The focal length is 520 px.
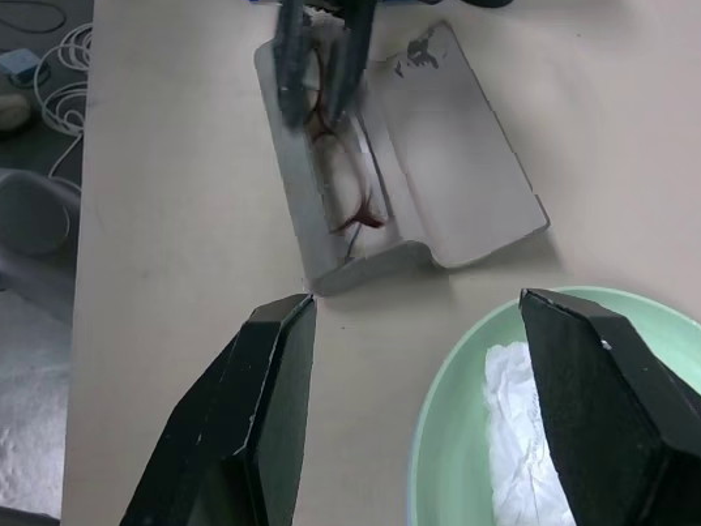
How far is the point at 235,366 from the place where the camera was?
2.47 inches

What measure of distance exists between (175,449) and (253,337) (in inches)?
0.66

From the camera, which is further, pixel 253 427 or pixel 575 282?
pixel 575 282

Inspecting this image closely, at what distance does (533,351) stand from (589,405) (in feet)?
0.074

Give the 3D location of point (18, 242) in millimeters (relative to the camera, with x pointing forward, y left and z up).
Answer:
(304, 197, 12)

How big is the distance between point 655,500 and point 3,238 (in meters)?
0.340

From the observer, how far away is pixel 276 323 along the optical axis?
6.9 centimetres

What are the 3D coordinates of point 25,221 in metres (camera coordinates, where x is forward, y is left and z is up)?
(0.310, 0.197, 0.025)

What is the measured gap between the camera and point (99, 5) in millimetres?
249

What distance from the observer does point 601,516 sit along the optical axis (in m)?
0.063

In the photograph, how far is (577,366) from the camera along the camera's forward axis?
0.069m

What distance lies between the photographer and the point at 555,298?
81 millimetres

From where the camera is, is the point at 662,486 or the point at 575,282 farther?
the point at 575,282

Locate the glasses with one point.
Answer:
(341, 159)

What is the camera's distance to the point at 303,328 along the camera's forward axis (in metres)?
0.075

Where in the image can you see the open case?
[397, 165]

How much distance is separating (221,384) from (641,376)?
0.162ft

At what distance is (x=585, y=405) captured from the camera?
0.067m
